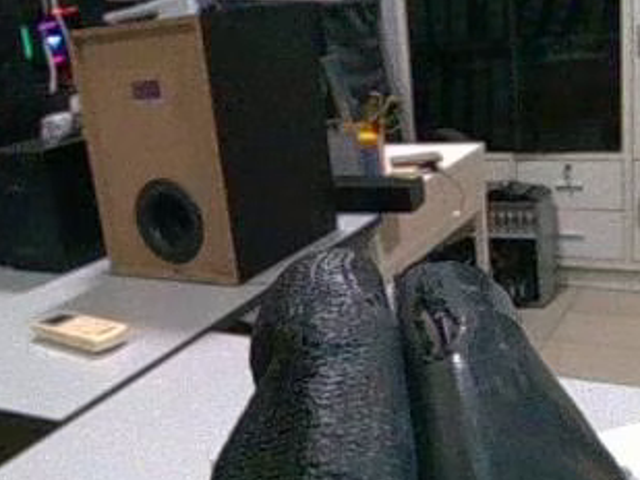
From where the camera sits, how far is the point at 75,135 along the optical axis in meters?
1.20

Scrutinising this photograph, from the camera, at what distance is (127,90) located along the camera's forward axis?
1051 mm

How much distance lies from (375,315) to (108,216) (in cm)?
109.6

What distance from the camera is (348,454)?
0.06 m

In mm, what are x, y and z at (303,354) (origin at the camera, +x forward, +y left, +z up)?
(72, 1, -10)

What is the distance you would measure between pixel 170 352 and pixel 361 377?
848mm

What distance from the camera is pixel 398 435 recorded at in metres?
0.07

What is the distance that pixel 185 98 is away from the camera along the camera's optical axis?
3.320 feet

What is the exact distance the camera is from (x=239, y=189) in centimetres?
104.7

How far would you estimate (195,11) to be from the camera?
3.239 ft

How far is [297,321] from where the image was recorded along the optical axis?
7.7 cm

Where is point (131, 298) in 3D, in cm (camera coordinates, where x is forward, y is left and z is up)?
(105.2, 23.7, -7.6)

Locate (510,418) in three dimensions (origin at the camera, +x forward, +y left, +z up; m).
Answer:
(0.066, -0.015, -0.014)

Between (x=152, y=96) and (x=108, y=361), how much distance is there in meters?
0.34

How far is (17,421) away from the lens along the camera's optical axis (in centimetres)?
80.6

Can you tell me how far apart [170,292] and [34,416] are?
0.30 meters
